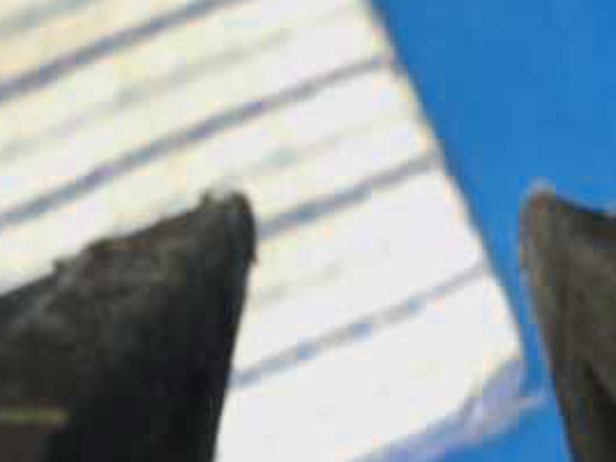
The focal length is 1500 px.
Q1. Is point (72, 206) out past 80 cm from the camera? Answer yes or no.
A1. no

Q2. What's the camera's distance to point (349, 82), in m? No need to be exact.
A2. The estimated depth of point (349, 82) from the camera is 0.34 m.

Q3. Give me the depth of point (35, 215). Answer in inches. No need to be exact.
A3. The camera is separated from point (35, 215) by 13 in.

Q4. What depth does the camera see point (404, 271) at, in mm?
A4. Seen from the camera, point (404, 271) lies at a depth of 324 mm.

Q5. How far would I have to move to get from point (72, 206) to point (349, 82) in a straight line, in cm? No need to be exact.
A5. The 3D distance between point (72, 206) and point (349, 82) comes to 7 cm.

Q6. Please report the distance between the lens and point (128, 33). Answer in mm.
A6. The distance from the camera to point (128, 33) is 337 mm.

